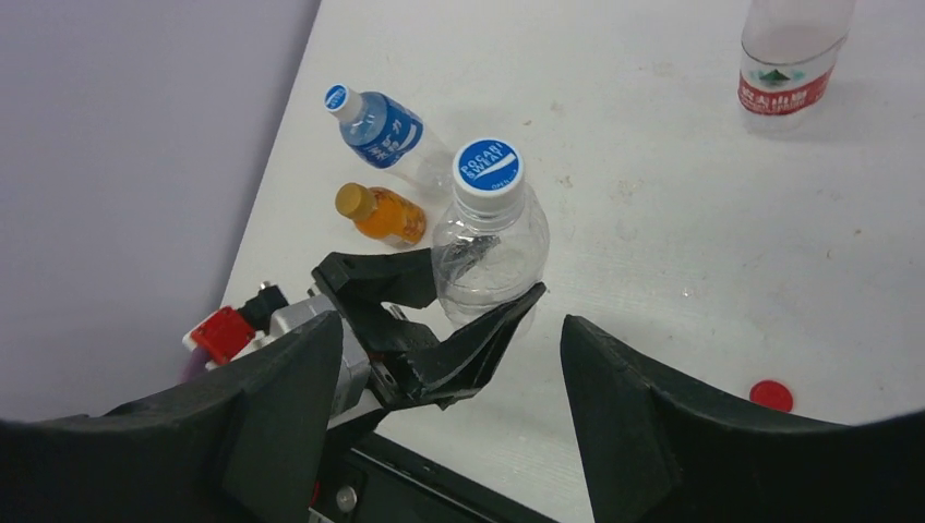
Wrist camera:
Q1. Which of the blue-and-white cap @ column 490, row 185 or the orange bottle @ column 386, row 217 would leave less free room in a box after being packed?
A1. the orange bottle

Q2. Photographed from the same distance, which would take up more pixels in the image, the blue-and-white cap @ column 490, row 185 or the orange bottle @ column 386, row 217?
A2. the orange bottle

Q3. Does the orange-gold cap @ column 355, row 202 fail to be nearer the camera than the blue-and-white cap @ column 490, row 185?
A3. yes

